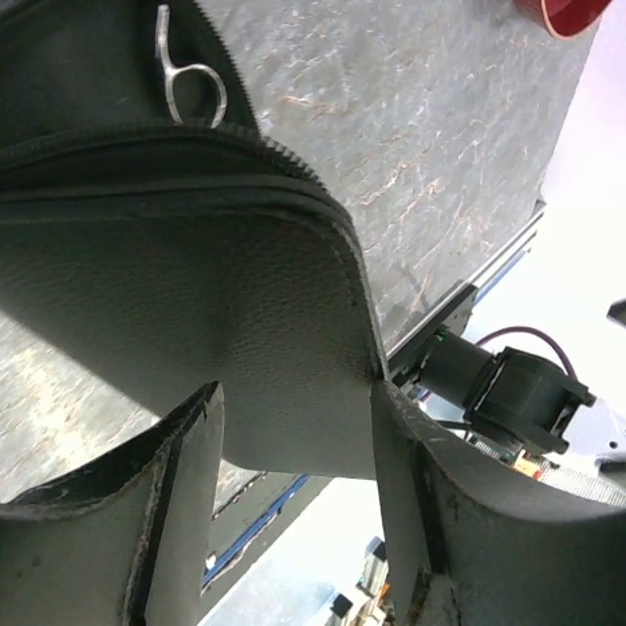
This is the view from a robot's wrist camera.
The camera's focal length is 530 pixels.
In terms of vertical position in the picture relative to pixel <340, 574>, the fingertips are further up.
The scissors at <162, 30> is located 112 millimetres from the end effector's fingertips.
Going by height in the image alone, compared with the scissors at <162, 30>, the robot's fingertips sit lower.
